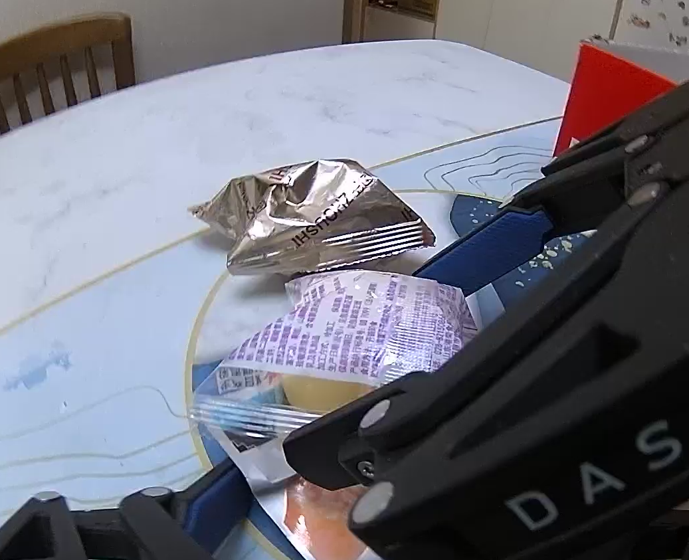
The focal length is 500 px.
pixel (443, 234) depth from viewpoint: 10.6 in
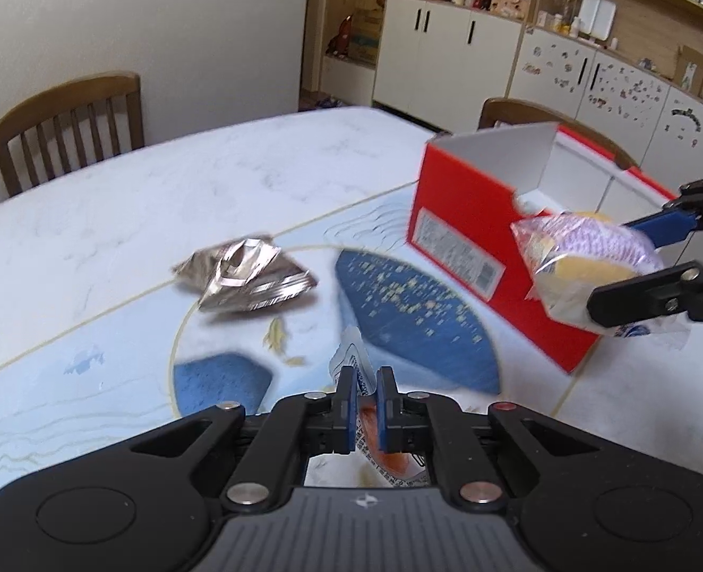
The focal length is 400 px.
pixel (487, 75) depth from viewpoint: 75.1 in
